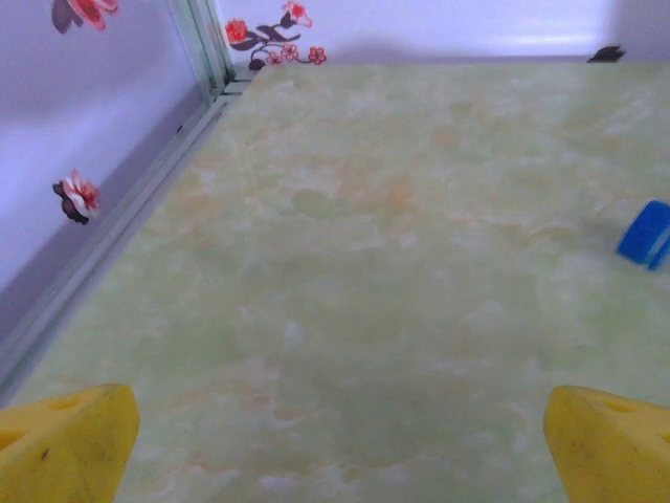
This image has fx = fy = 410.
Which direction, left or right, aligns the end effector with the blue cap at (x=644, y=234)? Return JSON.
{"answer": "right"}

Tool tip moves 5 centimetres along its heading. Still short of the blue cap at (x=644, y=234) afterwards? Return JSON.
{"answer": true}

